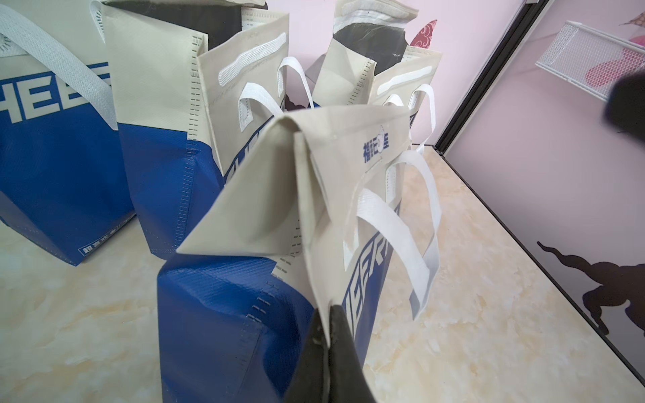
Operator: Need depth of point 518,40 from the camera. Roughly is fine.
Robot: About 56 cm.
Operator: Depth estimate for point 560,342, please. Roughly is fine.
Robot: 37 cm, roughly.
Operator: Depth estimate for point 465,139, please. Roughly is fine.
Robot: Roughly 72 cm.
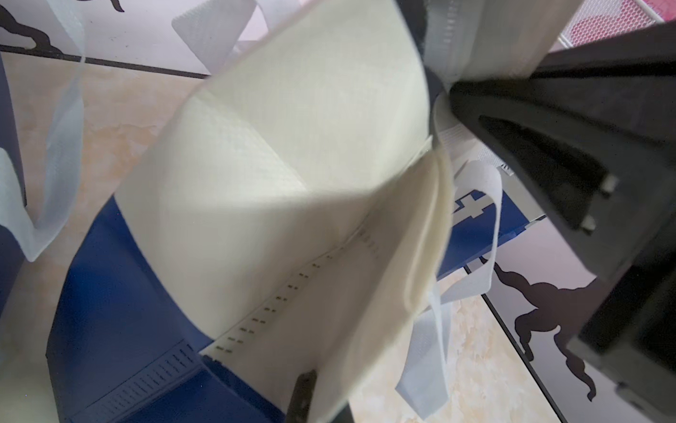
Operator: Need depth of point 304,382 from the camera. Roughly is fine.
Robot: About 8 cm.
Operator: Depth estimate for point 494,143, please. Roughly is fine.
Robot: 12 cm, roughly.
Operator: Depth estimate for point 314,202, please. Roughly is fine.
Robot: Roughly 8 cm.
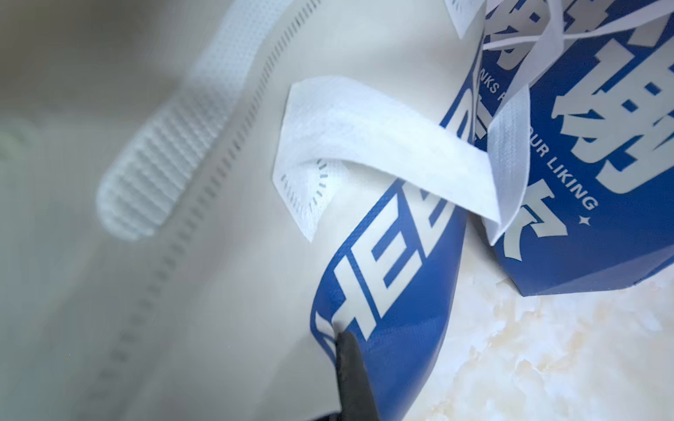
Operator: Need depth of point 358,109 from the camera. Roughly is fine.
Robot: About 8 cm.
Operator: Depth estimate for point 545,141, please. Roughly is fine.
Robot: 18 cm, roughly.
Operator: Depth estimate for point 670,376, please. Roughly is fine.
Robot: Roughly 23 cm.
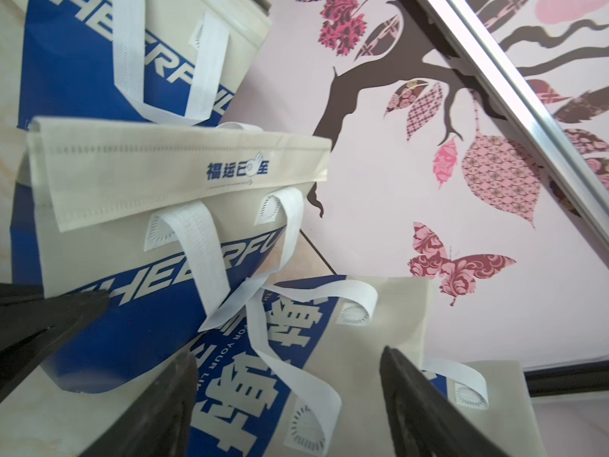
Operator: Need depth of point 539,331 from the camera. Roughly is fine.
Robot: About 53 cm.
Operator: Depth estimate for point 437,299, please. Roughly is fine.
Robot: 59 cm, roughly.
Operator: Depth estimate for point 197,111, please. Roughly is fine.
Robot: Roughly 27 cm.
